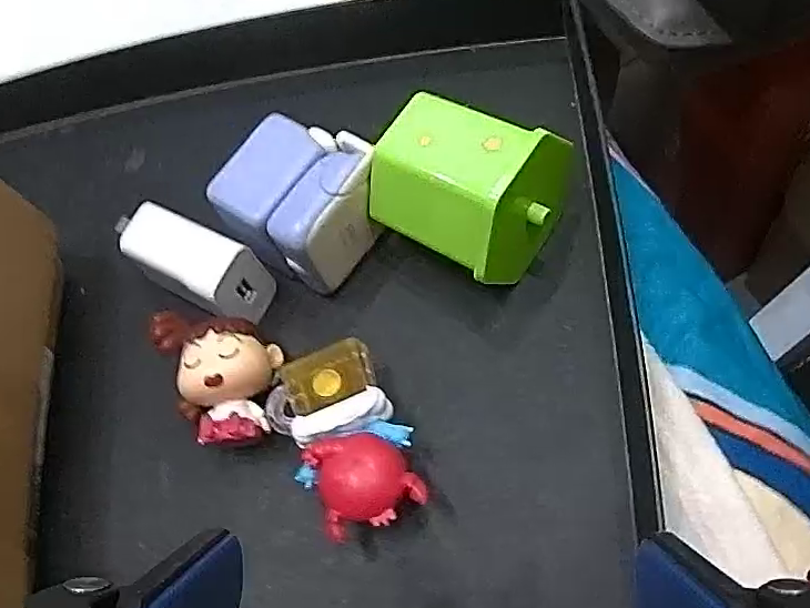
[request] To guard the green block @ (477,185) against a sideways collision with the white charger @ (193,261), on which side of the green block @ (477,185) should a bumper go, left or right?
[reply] Left.
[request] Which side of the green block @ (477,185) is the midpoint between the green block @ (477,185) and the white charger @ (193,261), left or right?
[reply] Left.
